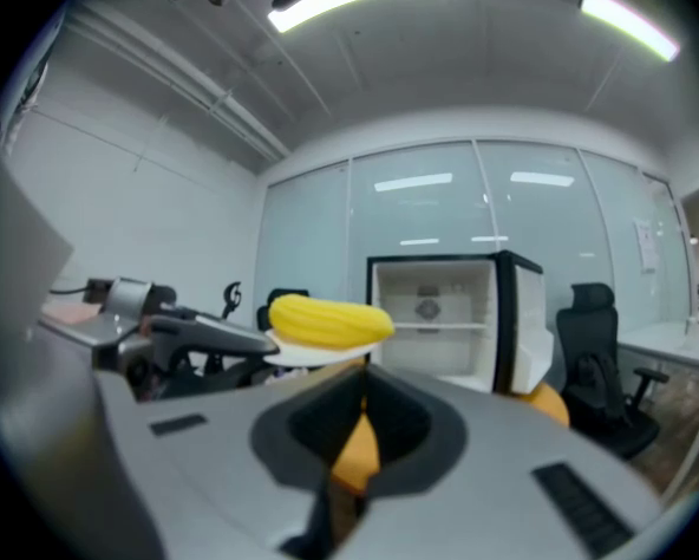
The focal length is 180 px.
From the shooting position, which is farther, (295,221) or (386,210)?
(295,221)

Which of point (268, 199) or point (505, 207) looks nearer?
point (505, 207)

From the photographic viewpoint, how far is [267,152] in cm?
173.7

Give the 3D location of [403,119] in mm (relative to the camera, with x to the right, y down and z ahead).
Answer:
(461, -1449, 1237)

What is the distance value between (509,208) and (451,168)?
0.498 m

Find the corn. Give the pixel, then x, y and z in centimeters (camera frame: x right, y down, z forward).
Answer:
[330,323], at (-2.0, 4.5, 18.1)

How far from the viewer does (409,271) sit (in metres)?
0.564

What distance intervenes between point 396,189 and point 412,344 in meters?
1.093

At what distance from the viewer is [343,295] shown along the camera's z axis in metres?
1.300

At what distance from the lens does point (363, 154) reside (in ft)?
4.446

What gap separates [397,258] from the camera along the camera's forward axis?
507 millimetres

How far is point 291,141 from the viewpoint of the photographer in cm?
182.2

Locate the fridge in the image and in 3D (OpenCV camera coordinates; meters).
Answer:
[443,312], at (0.356, 0.125, 0.619)

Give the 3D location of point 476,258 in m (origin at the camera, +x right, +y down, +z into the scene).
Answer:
(0.354, -0.062, 0.428)

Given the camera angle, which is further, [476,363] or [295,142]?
[295,142]

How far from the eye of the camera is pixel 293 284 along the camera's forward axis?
151.9cm

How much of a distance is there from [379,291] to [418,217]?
0.775m

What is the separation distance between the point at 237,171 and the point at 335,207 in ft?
4.699

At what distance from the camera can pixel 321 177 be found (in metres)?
1.534
